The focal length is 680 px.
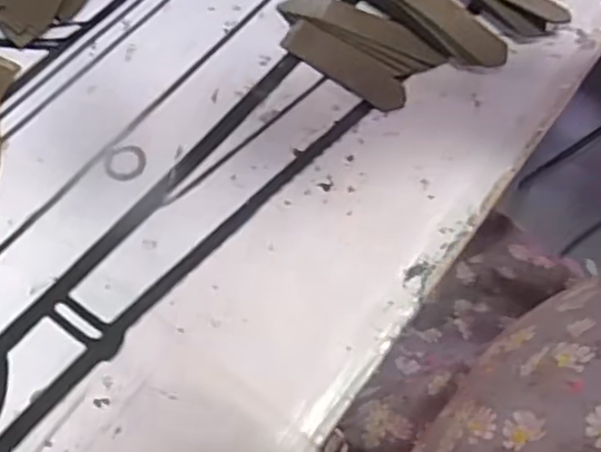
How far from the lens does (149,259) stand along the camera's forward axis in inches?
17.74

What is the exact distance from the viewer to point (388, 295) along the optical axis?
0.456 m

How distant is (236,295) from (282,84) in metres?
0.172

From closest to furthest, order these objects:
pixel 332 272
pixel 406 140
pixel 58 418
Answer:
pixel 58 418 < pixel 332 272 < pixel 406 140

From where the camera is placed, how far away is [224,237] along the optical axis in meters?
0.462

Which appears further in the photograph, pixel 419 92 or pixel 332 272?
pixel 419 92

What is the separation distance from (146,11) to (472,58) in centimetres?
25.9

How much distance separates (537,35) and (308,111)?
0.189 meters

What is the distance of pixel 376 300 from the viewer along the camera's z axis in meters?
0.454

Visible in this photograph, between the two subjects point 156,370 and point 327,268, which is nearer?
point 156,370

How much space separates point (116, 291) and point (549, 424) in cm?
26.7

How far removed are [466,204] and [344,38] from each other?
15.6 centimetres

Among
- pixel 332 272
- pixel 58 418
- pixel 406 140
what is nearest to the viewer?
pixel 58 418

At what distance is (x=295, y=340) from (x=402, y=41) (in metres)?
0.245

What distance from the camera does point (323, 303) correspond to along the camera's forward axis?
0.451 metres

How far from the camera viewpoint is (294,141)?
497 millimetres

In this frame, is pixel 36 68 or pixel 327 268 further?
pixel 36 68

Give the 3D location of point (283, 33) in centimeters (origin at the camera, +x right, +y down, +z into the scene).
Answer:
(-1.4, -15.2, 53.3)

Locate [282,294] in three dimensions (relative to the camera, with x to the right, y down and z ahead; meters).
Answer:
(-0.012, 0.045, 0.450)

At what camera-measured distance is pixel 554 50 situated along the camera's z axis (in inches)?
21.60

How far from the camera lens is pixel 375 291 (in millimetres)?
457

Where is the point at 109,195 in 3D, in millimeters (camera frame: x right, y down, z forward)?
(-135, -22, 471)

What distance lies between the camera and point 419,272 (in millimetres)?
464
